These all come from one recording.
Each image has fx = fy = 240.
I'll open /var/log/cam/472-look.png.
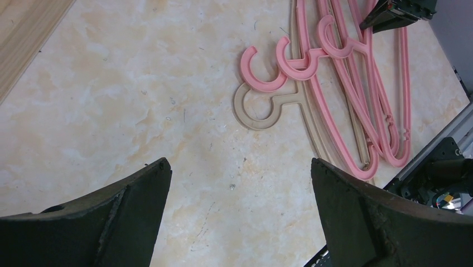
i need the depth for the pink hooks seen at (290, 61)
about 386 mm
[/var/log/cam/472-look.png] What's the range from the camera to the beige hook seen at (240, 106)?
about 362 mm
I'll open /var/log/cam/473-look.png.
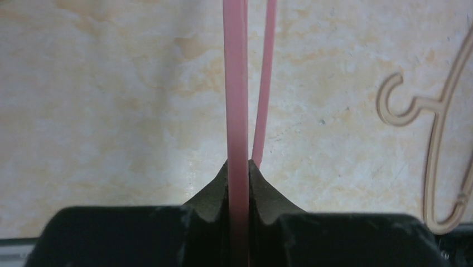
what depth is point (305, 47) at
about 313 mm
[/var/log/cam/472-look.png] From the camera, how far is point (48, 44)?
about 289 mm
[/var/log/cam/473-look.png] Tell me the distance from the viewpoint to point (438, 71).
about 364 mm
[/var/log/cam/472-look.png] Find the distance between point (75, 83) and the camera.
about 293 mm
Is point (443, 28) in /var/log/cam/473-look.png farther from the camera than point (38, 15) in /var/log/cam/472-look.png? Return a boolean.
true
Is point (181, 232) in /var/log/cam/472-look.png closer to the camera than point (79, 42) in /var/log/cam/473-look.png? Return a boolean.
false
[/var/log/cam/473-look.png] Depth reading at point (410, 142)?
about 378 mm
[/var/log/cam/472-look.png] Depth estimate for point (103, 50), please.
about 309 mm
